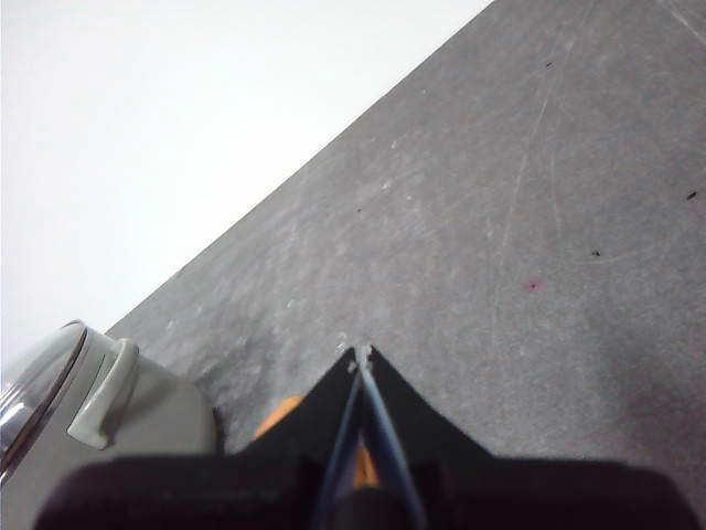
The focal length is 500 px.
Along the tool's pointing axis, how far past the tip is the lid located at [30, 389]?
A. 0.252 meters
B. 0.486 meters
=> A
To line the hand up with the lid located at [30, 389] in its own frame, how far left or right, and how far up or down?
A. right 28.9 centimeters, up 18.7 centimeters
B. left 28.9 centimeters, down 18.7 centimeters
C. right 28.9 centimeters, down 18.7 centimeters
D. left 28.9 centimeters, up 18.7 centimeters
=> B
